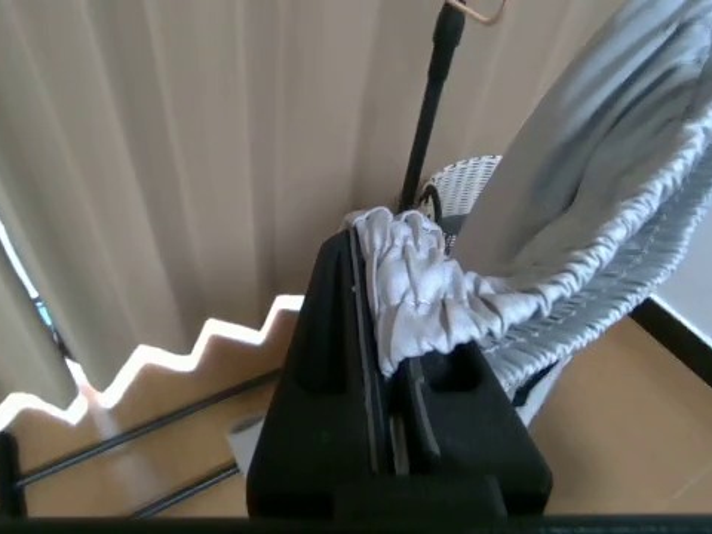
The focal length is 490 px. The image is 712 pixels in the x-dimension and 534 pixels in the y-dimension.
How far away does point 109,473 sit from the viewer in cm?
92.1

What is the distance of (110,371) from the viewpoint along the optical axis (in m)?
1.008

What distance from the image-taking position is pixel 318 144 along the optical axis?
2.968 ft

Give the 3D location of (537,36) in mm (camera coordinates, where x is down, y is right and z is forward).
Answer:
(-488, 381, 1039)

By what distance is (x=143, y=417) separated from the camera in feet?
3.315

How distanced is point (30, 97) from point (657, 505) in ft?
4.463

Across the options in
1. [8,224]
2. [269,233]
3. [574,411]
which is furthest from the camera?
[574,411]

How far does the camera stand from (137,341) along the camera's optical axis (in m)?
1.030

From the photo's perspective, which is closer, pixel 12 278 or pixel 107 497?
pixel 12 278

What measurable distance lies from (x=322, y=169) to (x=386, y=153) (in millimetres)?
146

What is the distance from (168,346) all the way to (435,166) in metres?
0.723

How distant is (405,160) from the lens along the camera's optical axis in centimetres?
105.1

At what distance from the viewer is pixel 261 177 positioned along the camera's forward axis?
87.1 centimetres

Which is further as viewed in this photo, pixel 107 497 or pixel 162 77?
pixel 107 497

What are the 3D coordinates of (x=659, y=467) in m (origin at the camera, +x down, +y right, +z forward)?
(0.450, 0.676, 1.112)

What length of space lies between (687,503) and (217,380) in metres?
1.053

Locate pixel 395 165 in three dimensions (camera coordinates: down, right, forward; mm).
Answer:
(-218, 81, 1042)

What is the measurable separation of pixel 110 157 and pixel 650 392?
1320 mm

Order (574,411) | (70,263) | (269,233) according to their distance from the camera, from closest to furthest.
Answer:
(70,263), (269,233), (574,411)

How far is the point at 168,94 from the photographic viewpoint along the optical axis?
2.306ft

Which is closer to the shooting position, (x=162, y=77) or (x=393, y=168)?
(x=162, y=77)

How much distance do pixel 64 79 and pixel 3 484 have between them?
2.430ft

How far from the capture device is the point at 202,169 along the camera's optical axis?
80.8 centimetres
